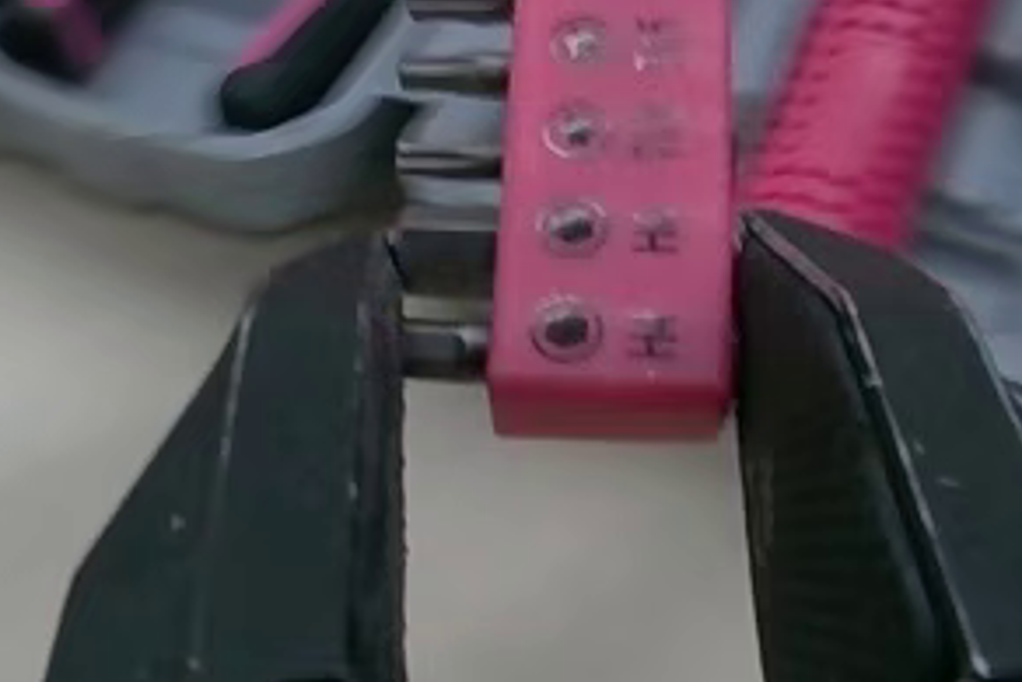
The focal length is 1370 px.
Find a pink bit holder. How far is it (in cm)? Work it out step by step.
Location: (607, 134)
Opposite edges: (506, 135), (730, 144)
Size in pixels = sqrt((730 - 506)^2 + (144 - 135)^2) = 224 px
True size: about 1.6 cm
Distance = focal length * true size / size in pixels = 1370 * 1.6 / 224 = 9.8 cm
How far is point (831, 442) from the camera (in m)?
0.072
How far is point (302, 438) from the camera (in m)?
0.068
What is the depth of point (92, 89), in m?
0.189
